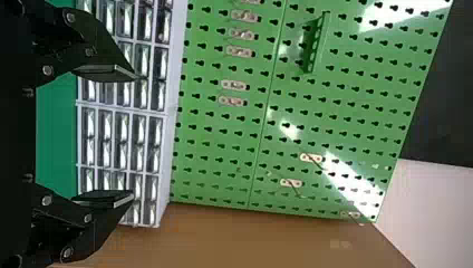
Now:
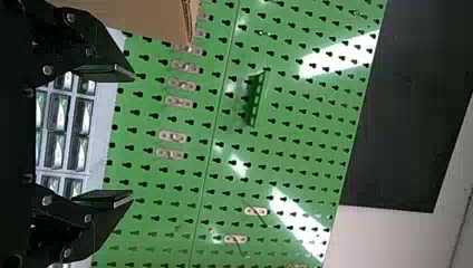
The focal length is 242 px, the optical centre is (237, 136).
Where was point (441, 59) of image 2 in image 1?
out of view
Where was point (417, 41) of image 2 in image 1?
out of view
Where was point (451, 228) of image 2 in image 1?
out of view
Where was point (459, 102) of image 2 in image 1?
out of view
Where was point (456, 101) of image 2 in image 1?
out of view
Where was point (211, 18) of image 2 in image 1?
out of view
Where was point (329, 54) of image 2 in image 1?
out of view
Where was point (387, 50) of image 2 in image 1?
out of view
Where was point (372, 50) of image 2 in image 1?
out of view
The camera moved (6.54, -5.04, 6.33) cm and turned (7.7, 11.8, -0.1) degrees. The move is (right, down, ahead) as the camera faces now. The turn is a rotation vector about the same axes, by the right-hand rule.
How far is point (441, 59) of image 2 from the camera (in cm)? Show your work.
Same point in image 1: out of view, so can't triangulate
Estimated depth ≈ 96.3 cm
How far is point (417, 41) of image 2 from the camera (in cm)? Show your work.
Same point in image 1: out of view, so can't triangulate
Estimated depth ≈ 91.4 cm
